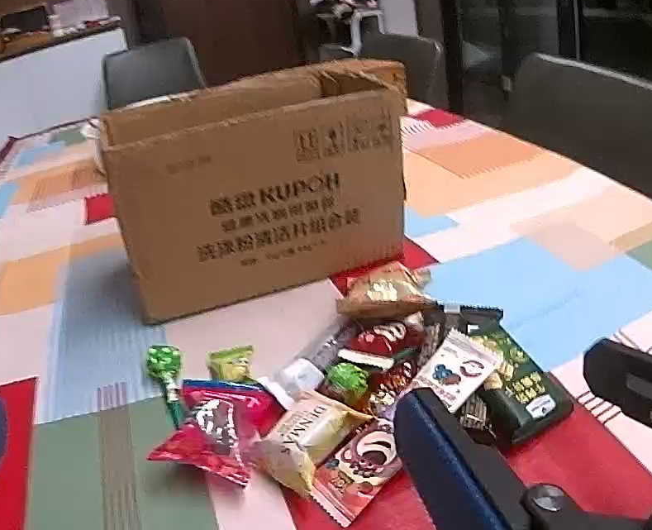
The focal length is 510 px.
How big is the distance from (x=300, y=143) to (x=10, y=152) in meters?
1.00

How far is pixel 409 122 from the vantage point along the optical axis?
82.4cm

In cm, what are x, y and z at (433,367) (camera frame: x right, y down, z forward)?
(6.4, 5.8, 28.7)

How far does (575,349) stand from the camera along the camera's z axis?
0.33 meters

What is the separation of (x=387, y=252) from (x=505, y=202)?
182 mm

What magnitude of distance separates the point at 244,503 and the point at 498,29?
199.1cm

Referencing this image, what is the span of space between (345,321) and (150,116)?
0.869ft

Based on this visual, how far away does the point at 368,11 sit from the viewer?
225.7 cm

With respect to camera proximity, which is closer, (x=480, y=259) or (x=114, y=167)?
(x=114, y=167)

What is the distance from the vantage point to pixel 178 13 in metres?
2.31

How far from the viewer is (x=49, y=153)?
36.87 inches

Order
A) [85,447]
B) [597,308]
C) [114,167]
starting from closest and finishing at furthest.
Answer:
[85,447] → [114,167] → [597,308]

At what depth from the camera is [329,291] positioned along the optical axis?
419 mm

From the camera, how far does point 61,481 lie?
0.26 metres

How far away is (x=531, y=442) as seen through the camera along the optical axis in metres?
0.27

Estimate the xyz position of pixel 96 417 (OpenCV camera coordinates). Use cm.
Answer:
(-14.9, 10.4, 30.4)

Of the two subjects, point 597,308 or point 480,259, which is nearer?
point 597,308

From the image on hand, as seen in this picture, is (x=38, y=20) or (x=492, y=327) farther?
(x=38, y=20)

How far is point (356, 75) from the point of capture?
0.44 meters

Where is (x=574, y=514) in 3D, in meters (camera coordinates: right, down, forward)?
(0.045, 0.041, 0.071)

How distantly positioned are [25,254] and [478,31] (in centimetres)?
195.3

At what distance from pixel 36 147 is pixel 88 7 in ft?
4.37

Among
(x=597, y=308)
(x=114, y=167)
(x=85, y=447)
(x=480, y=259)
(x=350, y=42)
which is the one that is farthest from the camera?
(x=350, y=42)
